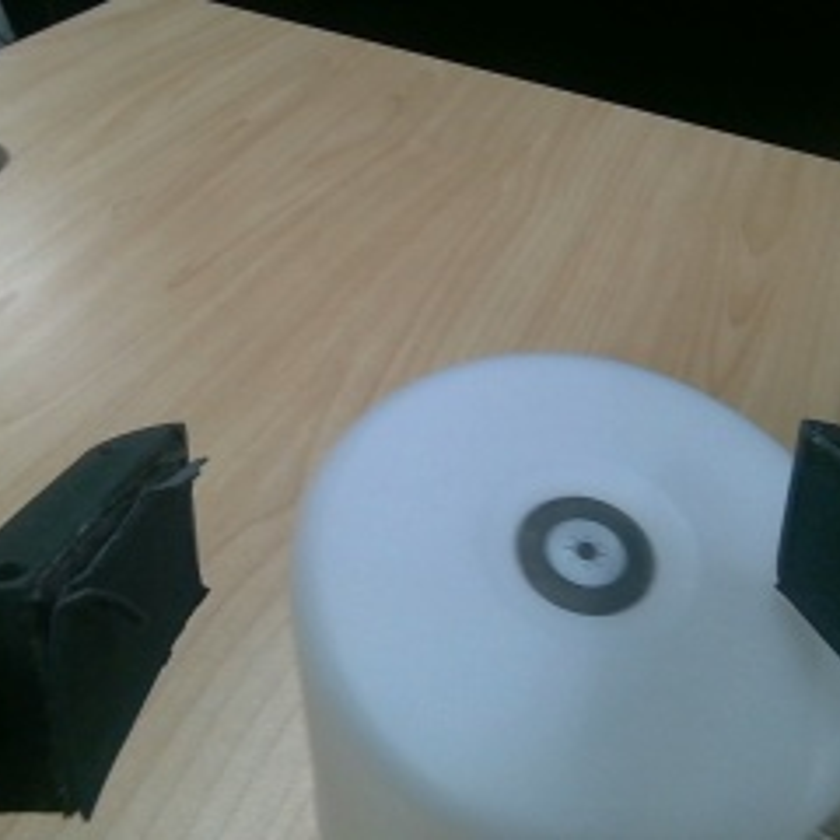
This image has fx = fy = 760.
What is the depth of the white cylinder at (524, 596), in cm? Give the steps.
Physical span ≈ 6.4 cm
Opposite edges: (295, 596), (778, 596)
Apparent span = 778 - 295 = 483 px
Depth = focal length * physical span / apparent span = 760 * 6.4 / 483 = 10.1 cm
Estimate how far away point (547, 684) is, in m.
0.09
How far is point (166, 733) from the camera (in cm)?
20.3
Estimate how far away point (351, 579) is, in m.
0.10
